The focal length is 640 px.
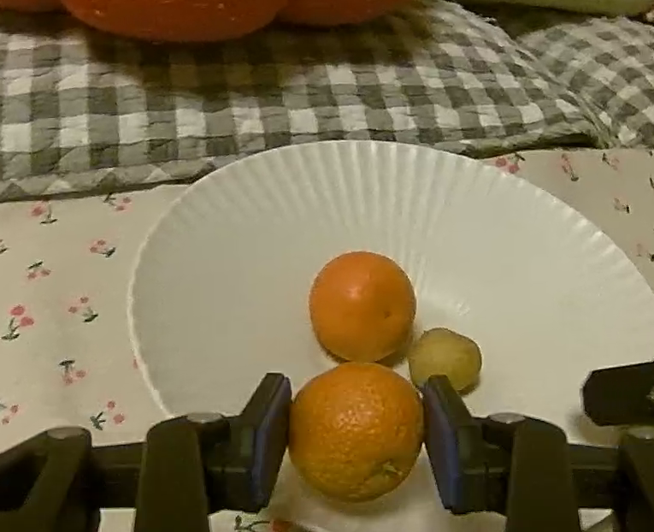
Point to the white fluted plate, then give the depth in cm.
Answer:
(538,221), 29.7 cm

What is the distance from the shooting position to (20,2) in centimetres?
30.8

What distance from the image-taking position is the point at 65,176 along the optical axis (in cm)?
30.4

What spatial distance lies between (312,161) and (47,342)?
14.9cm

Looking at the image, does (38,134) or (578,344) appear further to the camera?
(38,134)

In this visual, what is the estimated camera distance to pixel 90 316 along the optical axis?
25.8cm

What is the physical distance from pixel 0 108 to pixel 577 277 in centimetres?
30.0

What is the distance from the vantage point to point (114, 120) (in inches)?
12.44

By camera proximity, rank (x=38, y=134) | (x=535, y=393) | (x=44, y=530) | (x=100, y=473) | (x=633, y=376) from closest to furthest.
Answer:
(x=44, y=530), (x=100, y=473), (x=633, y=376), (x=535, y=393), (x=38, y=134)

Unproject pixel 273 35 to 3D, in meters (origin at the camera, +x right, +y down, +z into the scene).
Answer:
(-0.034, -0.142, 0.378)

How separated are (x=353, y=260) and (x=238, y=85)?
15.4cm

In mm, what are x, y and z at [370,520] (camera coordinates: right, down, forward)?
(12, 72, 170)

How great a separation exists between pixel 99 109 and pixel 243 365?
17.1 centimetres

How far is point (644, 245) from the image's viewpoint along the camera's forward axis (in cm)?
35.4

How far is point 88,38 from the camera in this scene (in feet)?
1.09

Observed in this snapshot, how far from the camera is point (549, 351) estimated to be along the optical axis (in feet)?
0.85

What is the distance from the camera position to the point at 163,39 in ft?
1.04

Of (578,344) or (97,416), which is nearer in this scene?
(97,416)
